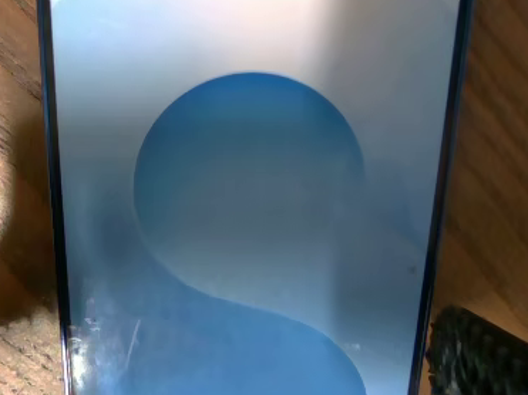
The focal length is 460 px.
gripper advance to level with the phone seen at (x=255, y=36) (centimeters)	1
